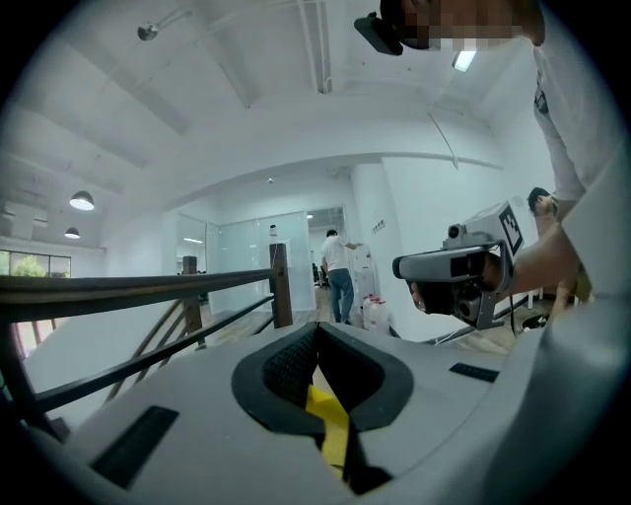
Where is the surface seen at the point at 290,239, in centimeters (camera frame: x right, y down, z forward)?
(-68.3, -30.5, 382.4)

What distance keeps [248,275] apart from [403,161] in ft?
6.878

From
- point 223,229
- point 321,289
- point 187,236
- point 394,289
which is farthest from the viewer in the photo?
point 321,289

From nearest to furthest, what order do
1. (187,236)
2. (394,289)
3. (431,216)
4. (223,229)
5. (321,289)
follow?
(431,216) < (394,289) < (187,236) < (223,229) < (321,289)

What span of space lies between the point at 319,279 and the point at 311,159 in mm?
4814

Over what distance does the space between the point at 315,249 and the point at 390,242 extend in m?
3.011

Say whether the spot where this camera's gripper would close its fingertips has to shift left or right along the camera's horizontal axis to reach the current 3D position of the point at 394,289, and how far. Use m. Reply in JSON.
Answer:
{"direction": "right", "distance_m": 0.988}

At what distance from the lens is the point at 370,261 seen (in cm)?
281.6

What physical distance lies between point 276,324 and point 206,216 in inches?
150.46

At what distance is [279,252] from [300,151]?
1.277 m

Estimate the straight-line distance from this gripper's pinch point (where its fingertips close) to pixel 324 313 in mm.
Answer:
3328

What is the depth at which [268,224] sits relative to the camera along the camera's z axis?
152.14 inches

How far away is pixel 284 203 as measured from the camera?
3859mm

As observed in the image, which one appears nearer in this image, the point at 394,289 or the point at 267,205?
the point at 394,289

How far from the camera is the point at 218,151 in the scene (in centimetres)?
181.2

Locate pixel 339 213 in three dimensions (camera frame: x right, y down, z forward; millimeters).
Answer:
(641, -1044, 4054)

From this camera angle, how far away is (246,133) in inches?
69.88

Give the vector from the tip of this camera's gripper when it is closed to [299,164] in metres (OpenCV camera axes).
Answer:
(-0.223, -1.125, 1.572)

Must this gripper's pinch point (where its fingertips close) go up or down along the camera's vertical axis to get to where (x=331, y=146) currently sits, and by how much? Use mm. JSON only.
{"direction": "up", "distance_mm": 1337}

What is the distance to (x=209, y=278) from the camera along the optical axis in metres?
0.552

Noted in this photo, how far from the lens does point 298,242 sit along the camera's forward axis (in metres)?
3.808

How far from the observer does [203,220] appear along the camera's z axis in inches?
133.83

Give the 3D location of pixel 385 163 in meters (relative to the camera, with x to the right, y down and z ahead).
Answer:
(0.849, -1.076, 1.576)

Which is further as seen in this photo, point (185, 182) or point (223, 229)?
point (223, 229)

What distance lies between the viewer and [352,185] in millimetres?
3677

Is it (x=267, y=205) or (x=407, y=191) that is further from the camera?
(x=267, y=205)

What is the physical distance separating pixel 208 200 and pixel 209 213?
14.49 inches
